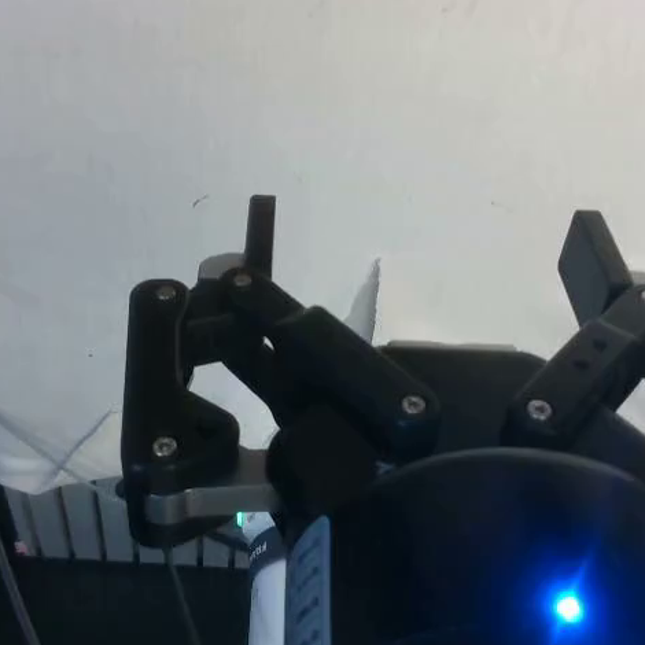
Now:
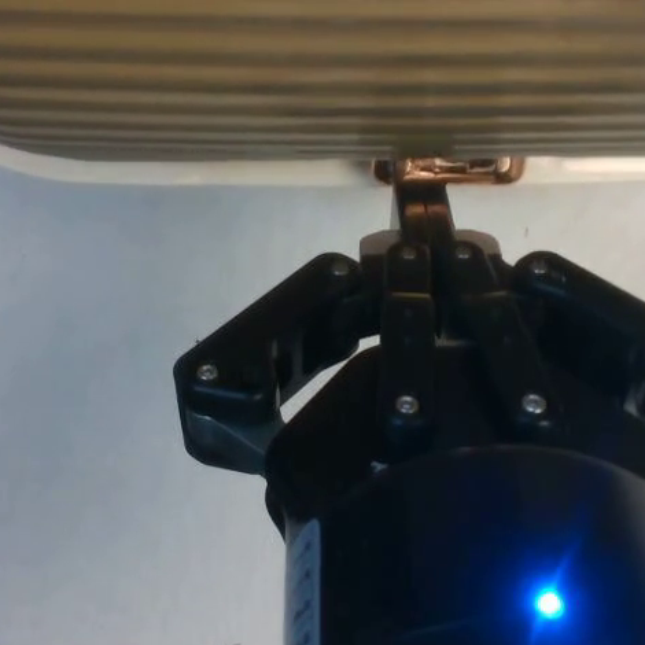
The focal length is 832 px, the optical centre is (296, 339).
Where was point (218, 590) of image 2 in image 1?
[180, 151]
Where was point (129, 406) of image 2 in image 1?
out of view
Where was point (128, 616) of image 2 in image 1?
[113, 181]
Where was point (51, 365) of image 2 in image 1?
out of view
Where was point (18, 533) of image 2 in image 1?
[8, 112]
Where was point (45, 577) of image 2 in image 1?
[40, 151]
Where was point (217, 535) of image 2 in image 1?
[169, 100]
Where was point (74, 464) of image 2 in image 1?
[38, 43]
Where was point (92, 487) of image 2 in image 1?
[57, 64]
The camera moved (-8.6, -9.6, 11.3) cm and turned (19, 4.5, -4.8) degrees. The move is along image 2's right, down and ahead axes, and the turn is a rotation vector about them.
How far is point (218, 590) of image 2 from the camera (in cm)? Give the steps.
In image 1: (180, 151)
Lens distortion: small
Without the rotation = (180, 151) rotated by (-19, -4.5, 4.8) degrees = (120, 418)
Shift in y = 418 − 590 = -172 px
Pixels from centre = 418 − 339 = 79 px
Depth = (focal length × move down − pixels from centre × move ahead) / shift = (832 × (-9.6) − 79 × 11.3) / (-172) = (-7987.2 − 892.7) / (-172) = -8879.9 / (-172) = 51.6 cm
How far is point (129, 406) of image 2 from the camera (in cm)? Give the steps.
In image 1: out of view, so can't triangulate
Depth ≈ 47.0 cm
